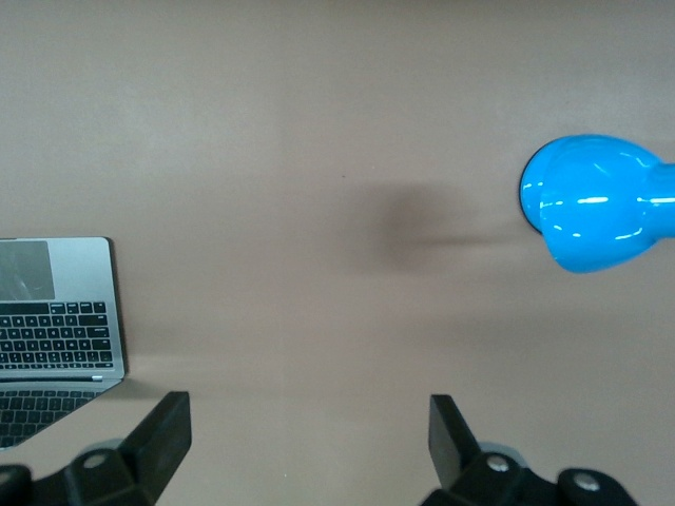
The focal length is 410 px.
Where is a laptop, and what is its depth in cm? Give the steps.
Position in the image: (61, 350)
Edges: (62, 238), (62, 417)
Size in the image = 417 - 238 = 179 px
Actual size: about 23.6 cm
Distance = focal length * actual size / size in the image = 410 * 23.6 / 179 = 54.1 cm
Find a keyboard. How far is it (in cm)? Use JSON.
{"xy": [43, 334], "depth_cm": 58.6}
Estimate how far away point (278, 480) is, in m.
0.64
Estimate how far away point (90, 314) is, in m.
0.58
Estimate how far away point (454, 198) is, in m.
0.56
